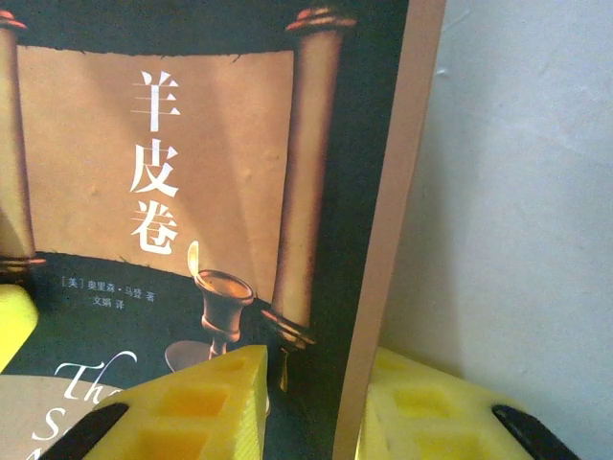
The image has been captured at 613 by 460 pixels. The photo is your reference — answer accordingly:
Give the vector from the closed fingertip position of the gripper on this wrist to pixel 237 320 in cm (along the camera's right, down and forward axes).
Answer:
(-1.8, -1.1, 0.0)

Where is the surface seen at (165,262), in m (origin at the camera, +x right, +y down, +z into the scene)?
(-0.037, 0.008, 0.099)

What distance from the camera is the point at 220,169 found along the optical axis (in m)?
0.089

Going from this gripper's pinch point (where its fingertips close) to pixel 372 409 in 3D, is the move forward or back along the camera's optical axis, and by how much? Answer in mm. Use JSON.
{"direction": "back", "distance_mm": 28}

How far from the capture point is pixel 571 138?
0.062m

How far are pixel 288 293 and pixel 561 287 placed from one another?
52mm

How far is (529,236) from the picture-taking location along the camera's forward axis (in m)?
0.067

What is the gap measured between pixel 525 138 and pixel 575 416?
4.9 centimetres

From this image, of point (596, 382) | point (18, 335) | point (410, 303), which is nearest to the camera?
point (596, 382)

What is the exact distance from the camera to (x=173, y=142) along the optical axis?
0.301ft

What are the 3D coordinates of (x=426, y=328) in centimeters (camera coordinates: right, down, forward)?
(2.6, 2.1, 8.0)

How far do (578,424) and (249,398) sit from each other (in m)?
0.057

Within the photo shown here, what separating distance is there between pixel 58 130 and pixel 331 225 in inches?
3.12

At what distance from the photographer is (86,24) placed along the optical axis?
93mm

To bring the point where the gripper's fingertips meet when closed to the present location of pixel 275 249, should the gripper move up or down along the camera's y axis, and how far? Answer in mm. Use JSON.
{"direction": "up", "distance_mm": 29}

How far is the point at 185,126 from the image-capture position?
0.090 metres

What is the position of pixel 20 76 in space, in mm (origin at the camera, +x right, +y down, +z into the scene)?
(-75, -41, 99)

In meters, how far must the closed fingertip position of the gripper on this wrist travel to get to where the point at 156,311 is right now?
0.044

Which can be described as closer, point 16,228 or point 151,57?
point 151,57

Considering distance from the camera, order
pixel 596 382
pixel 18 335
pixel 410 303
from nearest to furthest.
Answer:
pixel 596 382 < pixel 410 303 < pixel 18 335

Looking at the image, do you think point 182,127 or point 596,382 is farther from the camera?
point 182,127

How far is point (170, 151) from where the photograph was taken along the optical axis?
0.303ft

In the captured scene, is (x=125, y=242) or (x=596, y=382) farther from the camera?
(x=125, y=242)

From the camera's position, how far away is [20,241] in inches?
4.33

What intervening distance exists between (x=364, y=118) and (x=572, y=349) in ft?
0.176

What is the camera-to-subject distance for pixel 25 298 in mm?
107
